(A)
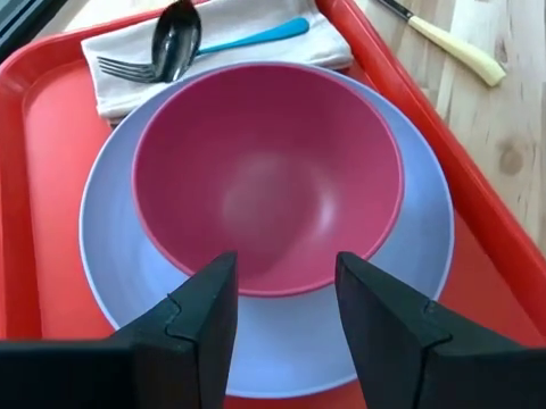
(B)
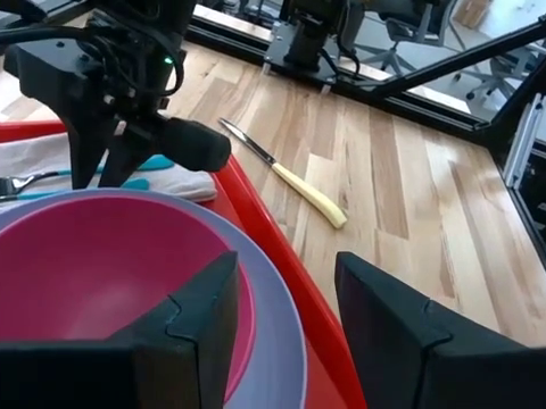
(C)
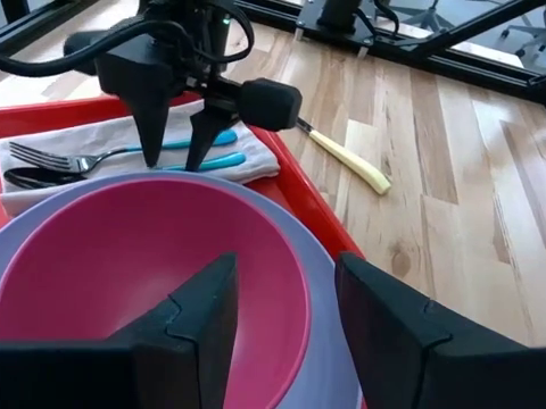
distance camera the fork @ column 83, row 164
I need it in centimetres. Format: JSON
{"answer_cm": 32.6}

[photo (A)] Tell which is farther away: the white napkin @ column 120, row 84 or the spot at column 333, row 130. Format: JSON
{"answer": "white napkin @ column 120, row 84"}

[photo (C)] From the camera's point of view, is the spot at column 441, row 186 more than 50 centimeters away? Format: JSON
{"answer": false}

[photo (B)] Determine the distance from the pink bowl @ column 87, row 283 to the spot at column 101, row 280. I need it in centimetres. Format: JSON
{"answer_cm": 0.9}

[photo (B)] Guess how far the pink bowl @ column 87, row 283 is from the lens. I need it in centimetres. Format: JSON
{"answer_cm": 23.7}

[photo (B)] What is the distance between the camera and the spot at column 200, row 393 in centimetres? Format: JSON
{"answer_cm": 6.3}

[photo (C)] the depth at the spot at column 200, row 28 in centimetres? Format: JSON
{"answer_cm": 25.3}

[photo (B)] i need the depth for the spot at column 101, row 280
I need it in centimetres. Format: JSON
{"answer_cm": 24.3}

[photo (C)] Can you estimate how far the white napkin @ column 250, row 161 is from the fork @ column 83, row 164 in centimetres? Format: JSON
{"answer_cm": 15.4}

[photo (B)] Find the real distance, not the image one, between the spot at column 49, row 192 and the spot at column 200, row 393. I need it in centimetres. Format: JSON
{"answer_cm": 31.6}

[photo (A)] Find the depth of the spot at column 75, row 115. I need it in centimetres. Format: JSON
{"answer_cm": 32.7}

